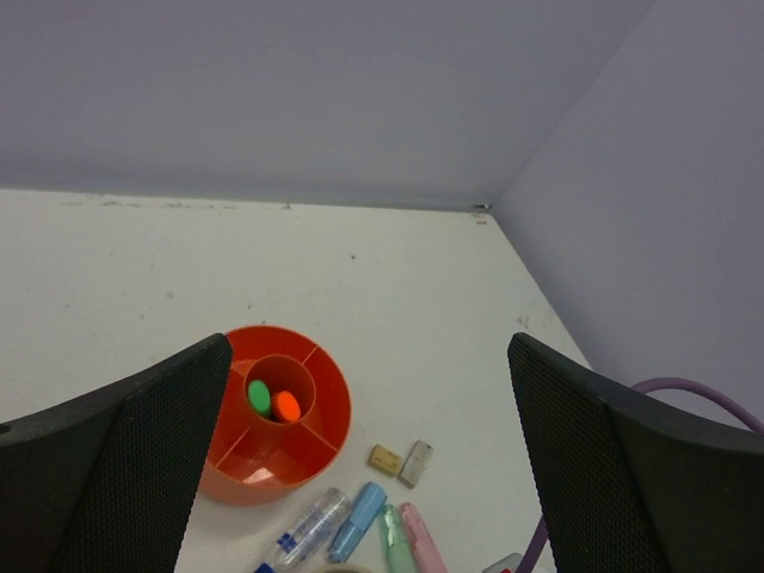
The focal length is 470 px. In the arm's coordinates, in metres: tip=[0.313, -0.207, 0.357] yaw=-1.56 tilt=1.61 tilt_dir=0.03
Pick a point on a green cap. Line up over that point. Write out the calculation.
Green cap: pixel (259, 395)
Spot straight below the gripper: below the image
Offset right in the image: about -0.003 m
Offset up in the image: about 0.110 m
Image right, in the arm's axes = (cos(yaw), sin(yaw)) = (cos(-1.56), sin(-1.56)) = (0.011, -1.000)
Image up, in the arm's axes = (-sin(yaw), cos(yaw)) = (1.000, 0.011)
Move = offset right * image right + offset up * image up = -0.003 * (0.011, -1.000) + 0.110 * (1.000, 0.011) = (0.110, 0.004) m
Target = tip + move = (0.313, -0.207) + (0.110, 0.004) = (0.423, -0.203) m
Distance to move = sqrt(0.110^2 + 0.004^2) = 0.110 m
Lined up before the move (within 0.02 m)? 0.110 >= 0.02, so no
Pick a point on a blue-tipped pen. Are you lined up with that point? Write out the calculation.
Blue-tipped pen: pixel (358, 523)
Spot straight below the gripper: below the image
Offset right in the image: about 0.131 m
Offset up in the image: about 0.067 m
Image right, in the arm's axes = (cos(yaw), sin(yaw)) = (cos(-1.56), sin(-1.56)) = (0.011, -1.000)
Image up, in the arm's axes = (-sin(yaw), cos(yaw)) = (1.000, 0.011)
Move = offset right * image right + offset up * image up = 0.131 * (0.011, -1.000) + 0.067 * (1.000, 0.011) = (0.068, -0.130) m
Target = tip + move = (0.313, -0.207) + (0.068, -0.130) = (0.381, -0.337) m
Distance to move = sqrt(0.068^2 + (-0.130)^2) = 0.147 m
Lined up (within 0.02 m)? 0.147 >= 0.02, so no
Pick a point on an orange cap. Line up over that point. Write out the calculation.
Orange cap: pixel (288, 407)
Spot straight below the gripper: below the image
Offset right in the image: about 0.021 m
Offset up in the image: about 0.106 m
Image right, in the arm's axes = (cos(yaw), sin(yaw)) = (cos(-1.56), sin(-1.56)) = (0.011, -1.000)
Image up, in the arm's axes = (-sin(yaw), cos(yaw)) = (1.000, 0.011)
Move = offset right * image right + offset up * image up = 0.021 * (0.011, -1.000) + 0.106 * (1.000, 0.011) = (0.106, -0.020) m
Target = tip + move = (0.313, -0.207) + (0.106, -0.020) = (0.419, -0.227) m
Distance to move = sqrt(0.106^2 + (-0.020)^2) = 0.108 m
Lined up before the move (within 0.02 m)? 0.108 >= 0.02, so no
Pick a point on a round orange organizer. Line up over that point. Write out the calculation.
Round orange organizer: pixel (325, 364)
Spot straight below the gripper: below the image
Offset right in the image: about 0.058 m
Offset up in the image: about 0.181 m
Image right, in the arm's axes = (cos(yaw), sin(yaw)) = (cos(-1.56), sin(-1.56)) = (0.011, -1.000)
Image up, in the arm's axes = (-sin(yaw), cos(yaw)) = (1.000, 0.011)
Move = offset right * image right + offset up * image up = 0.058 * (0.011, -1.000) + 0.181 * (1.000, 0.011) = (0.182, -0.056) m
Target = tip + move = (0.313, -0.207) + (0.182, -0.056) = (0.495, -0.263) m
Distance to move = sqrt(0.182^2 + (-0.056)^2) = 0.190 m
Lined up before the move (within 0.02 m)? 0.190 >= 0.02, so no
